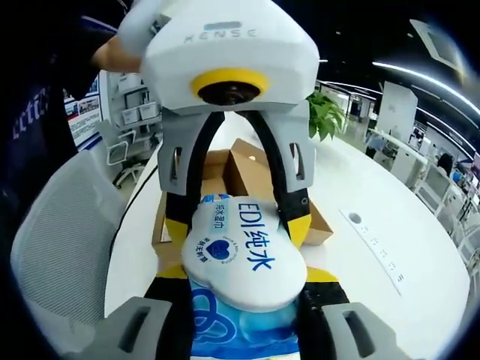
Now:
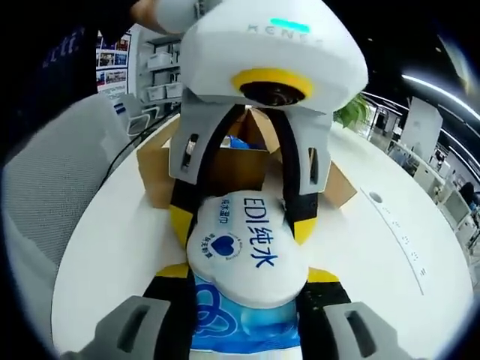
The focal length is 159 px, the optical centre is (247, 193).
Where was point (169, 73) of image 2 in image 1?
[140, 93]
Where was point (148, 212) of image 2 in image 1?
hidden
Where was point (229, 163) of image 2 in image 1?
hidden
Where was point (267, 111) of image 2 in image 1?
moved
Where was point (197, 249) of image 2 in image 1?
moved
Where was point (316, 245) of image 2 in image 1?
hidden
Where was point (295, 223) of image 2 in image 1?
moved
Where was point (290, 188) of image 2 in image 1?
moved
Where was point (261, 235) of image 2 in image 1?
moved
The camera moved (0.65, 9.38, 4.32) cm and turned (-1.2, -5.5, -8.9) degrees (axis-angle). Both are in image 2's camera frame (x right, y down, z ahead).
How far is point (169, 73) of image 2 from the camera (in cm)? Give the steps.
In image 1: (140, 93)
Lens distortion: too large to triangulate
Depth: about 205.7 cm
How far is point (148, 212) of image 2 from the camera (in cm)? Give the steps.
In image 1: hidden, so can't triangulate
Depth: about 19.2 cm
